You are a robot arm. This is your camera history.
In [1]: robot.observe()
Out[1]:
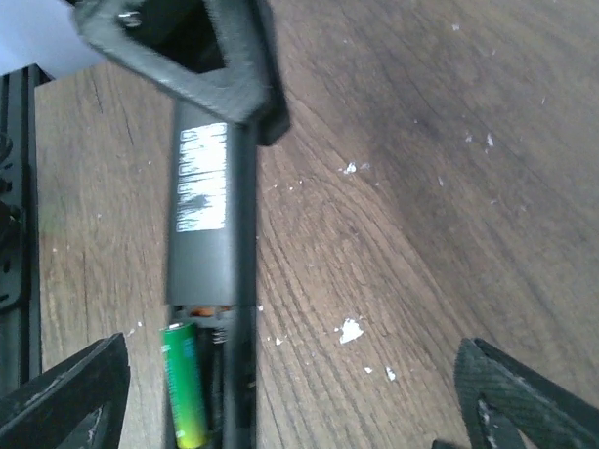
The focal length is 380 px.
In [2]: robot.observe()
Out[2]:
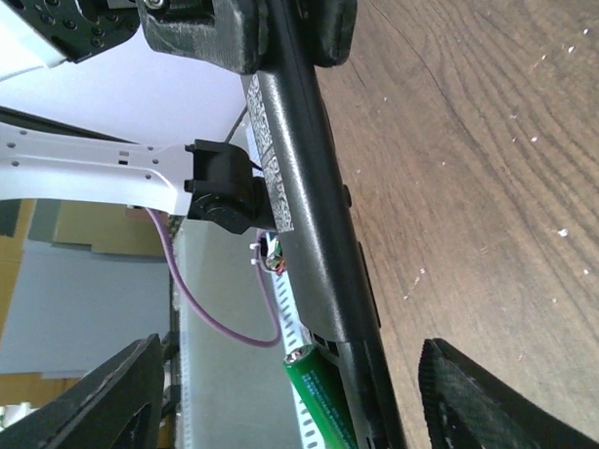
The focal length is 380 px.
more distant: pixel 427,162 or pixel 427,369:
Pixel 427,162.
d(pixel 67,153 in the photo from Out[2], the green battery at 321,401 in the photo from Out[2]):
13 inches.
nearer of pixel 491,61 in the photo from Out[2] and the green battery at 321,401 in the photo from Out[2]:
The green battery at 321,401 in the photo from Out[2].
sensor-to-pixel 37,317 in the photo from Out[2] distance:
108 inches.
